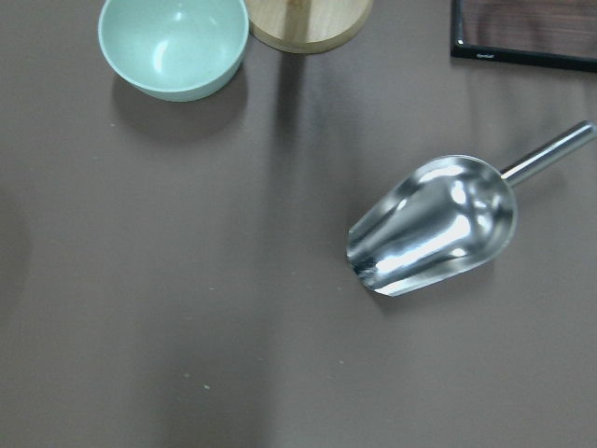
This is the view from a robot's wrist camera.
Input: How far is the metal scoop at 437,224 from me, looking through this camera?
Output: 377 millimetres.
